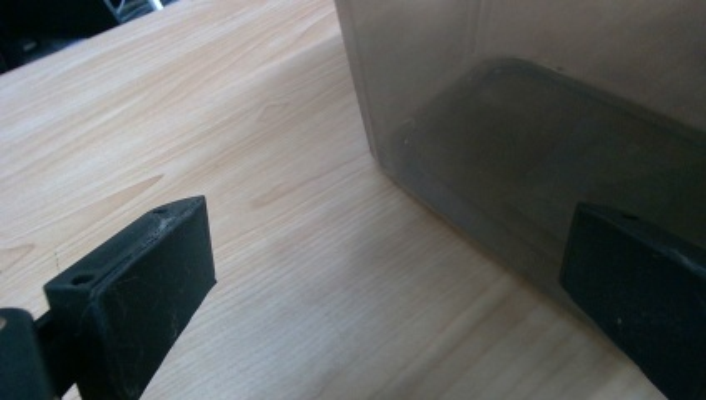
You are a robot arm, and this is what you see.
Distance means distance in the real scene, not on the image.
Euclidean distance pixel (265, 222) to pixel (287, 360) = 2.6 in.
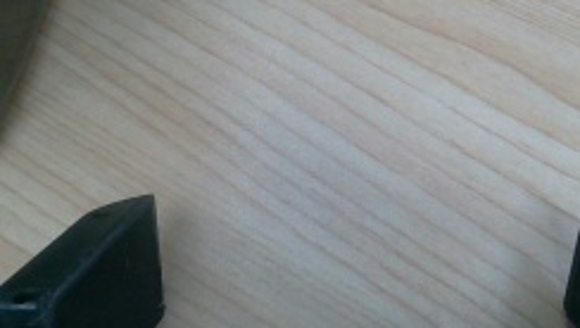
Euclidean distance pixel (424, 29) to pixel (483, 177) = 1.8 in.
